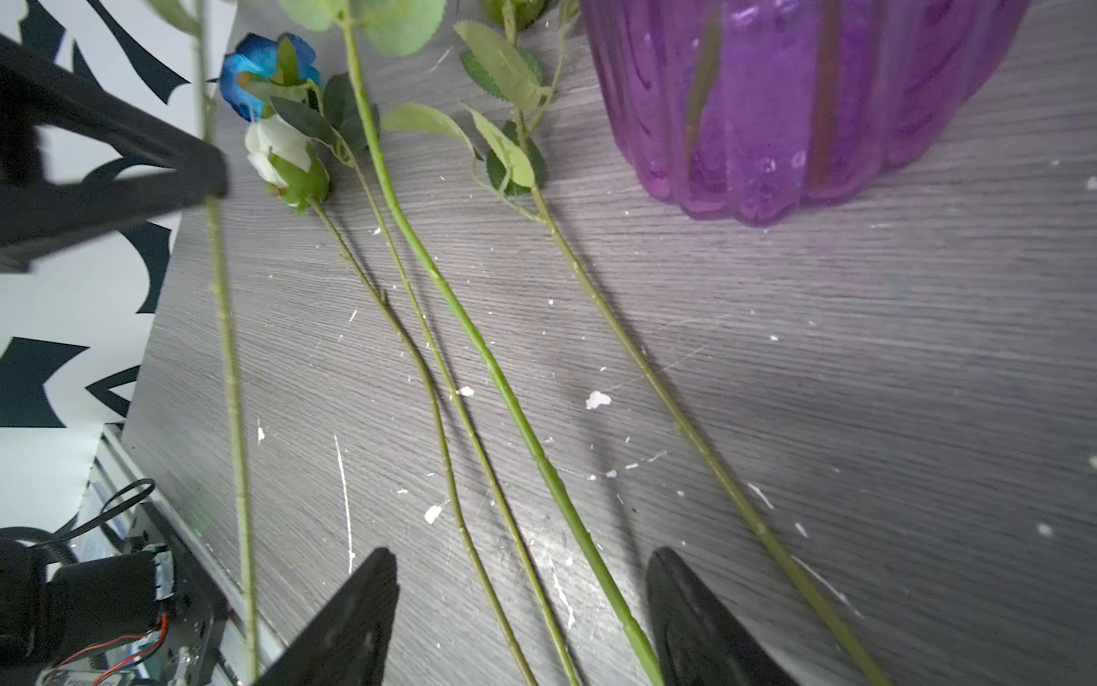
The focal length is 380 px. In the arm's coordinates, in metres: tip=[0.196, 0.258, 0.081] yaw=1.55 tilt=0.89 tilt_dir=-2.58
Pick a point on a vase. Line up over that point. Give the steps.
Vase: at (767, 101)
Going straight down, the gripper lands at: (621, 518)
Gap right in the image ≈ 0.065 m
Gap up in the image ≈ 0.107 m
Image right, in the arm's axes = (cos(yaw), sin(yaw)) = (cos(1.55), sin(1.55)) = (0.021, 1.000)
Image up, in the arm's axes = (-sin(yaw), cos(yaw)) = (-1.000, 0.021)
Move = gap right × image right + gap up × image up = 0.065 × (0.021, 1.000) + 0.107 × (-1.000, 0.021) = (-0.106, 0.067) m
New position = tip + move = (0.196, 0.258) + (-0.106, 0.067) = (0.090, 0.325) m
Distance to move = √((-0.106)² + 0.067²) = 0.125 m
Lined up to begin with (within 0.02 m)? 0.125 ≥ 0.02, so no
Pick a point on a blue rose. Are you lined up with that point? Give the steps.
Blue rose: at (253, 58)
Going straight down, the gripper lands at: (621, 518)
Gap right in the image ≈ -0.253 m
Gap up in the image ≈ 0.305 m
Image right, in the arm's axes = (cos(yaw), sin(yaw)) = (cos(1.55), sin(1.55)) = (0.021, 1.000)
Image up, in the arm's axes = (-sin(yaw), cos(yaw)) = (-1.000, 0.021)
Move = gap right × image right + gap up × image up = -0.253 × (0.021, 1.000) + 0.305 × (-1.000, 0.021) = (-0.310, -0.247) m
New position = tip + move = (0.196, 0.258) + (-0.310, -0.247) = (-0.114, 0.011) m
Distance to move = √((-0.310)² + (-0.247)²) = 0.396 m
Lined up (within 0.02 m)? 0.396 ≥ 0.02, so no
